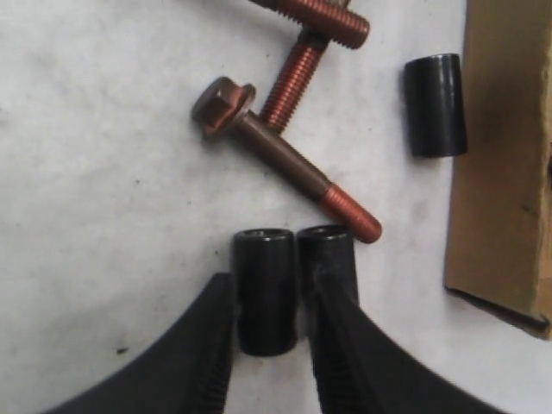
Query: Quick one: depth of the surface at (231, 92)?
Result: The depth is 11.1 centimeters.
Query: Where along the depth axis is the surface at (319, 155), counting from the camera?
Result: Somewhere near 13.8 centimeters.
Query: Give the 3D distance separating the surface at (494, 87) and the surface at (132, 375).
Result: Roughly 14.0 centimeters.
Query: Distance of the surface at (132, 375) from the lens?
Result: Approximately 6.9 centimeters.
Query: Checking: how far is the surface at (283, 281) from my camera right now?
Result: I'd estimate 12.0 centimeters.
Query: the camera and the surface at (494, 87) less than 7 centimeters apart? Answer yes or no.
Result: no
